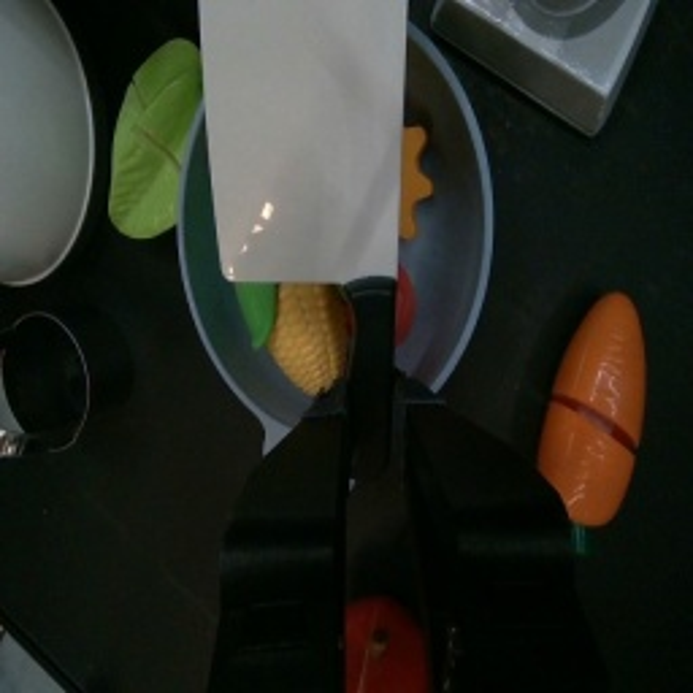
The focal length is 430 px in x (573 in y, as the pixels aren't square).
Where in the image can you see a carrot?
(596,410)

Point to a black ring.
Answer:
[41, 383]

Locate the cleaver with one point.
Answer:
(307, 133)

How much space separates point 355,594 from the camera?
243 millimetres

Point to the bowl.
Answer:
[466, 253]

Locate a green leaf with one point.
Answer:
(161, 139)

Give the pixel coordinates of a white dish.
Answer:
(31, 139)
